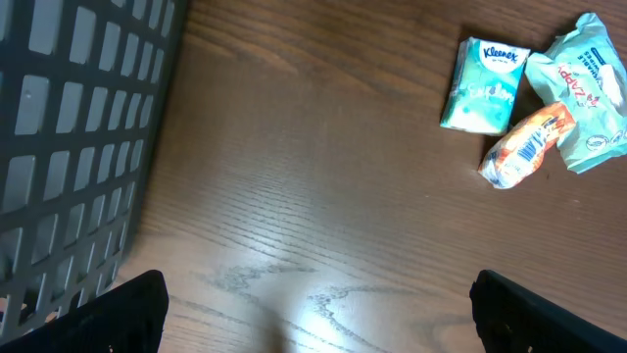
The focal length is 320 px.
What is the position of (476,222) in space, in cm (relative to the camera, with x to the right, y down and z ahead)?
(15.6, 4.3, 30.8)

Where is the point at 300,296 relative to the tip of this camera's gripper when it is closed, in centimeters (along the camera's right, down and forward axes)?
(-1.5, 8.7, 22.5)

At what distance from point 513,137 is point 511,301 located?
215 millimetres

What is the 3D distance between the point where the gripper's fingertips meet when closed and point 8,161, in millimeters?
138

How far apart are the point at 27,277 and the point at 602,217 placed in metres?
0.45

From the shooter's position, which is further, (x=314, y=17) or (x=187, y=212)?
(x=187, y=212)

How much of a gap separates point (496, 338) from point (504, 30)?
29.3 cm

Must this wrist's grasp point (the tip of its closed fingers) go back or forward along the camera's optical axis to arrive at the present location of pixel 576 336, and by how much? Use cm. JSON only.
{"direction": "back", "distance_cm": 3.6}

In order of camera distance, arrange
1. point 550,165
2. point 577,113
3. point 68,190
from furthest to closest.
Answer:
1. point 550,165
2. point 577,113
3. point 68,190

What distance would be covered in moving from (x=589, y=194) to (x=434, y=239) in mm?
154

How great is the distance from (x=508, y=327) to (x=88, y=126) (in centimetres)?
21.5

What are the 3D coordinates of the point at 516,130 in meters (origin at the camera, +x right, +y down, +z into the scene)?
(0.159, -0.037, 0.250)

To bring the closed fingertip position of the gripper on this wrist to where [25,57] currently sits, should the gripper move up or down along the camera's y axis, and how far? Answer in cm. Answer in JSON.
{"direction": "up", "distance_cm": 8.2}

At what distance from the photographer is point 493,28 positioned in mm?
283

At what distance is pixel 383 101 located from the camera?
0.960 feet

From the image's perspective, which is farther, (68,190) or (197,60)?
(197,60)

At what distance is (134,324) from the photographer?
0.08 meters

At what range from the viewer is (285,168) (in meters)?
0.30

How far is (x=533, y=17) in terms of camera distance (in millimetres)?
281

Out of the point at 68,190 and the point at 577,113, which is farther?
the point at 577,113

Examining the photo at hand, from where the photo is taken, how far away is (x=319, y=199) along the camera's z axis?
0.31 meters

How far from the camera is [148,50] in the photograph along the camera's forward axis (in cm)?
22.5

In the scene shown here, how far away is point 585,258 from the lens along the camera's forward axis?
312 millimetres

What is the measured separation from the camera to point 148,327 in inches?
3.48

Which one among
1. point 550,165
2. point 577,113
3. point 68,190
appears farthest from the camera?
point 550,165

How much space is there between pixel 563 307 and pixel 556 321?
0.34m

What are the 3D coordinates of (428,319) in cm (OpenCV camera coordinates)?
(11.5, 14.5, 32.3)
